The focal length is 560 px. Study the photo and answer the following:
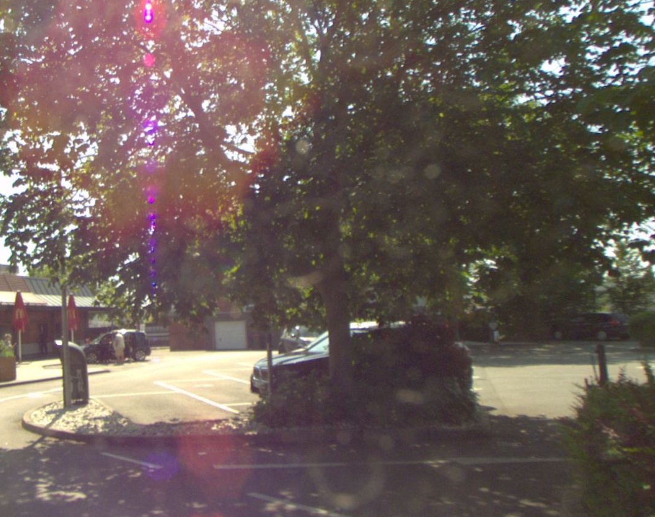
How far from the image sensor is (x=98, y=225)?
9.36 m

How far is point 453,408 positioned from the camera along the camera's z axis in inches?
391

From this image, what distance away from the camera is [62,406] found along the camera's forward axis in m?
11.5

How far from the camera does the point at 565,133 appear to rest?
641 cm

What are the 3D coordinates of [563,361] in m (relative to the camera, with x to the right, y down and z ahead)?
(8.77, 4.22, 25.71)

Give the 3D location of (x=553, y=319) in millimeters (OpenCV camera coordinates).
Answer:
(13133, 3971, 40193)

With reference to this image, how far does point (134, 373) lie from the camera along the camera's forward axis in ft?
67.8

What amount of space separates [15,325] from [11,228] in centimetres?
1965

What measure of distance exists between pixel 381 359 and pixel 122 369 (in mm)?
16215

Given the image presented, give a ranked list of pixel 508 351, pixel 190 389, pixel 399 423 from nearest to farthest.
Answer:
pixel 399 423
pixel 190 389
pixel 508 351

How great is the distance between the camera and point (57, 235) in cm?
909

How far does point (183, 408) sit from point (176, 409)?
327 mm

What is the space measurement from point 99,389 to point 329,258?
407 inches

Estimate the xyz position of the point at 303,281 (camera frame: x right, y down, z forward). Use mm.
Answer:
(-488, 391, 9925)

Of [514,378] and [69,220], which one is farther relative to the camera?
[514,378]

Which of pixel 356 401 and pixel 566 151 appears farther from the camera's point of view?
pixel 356 401

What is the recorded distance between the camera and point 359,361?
10475mm

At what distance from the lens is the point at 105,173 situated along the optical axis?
747cm

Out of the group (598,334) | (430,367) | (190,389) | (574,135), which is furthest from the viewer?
(598,334)

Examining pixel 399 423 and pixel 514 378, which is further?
pixel 514 378

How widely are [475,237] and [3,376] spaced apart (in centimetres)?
1522

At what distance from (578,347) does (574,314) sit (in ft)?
19.1

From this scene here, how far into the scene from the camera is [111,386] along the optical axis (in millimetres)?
16060
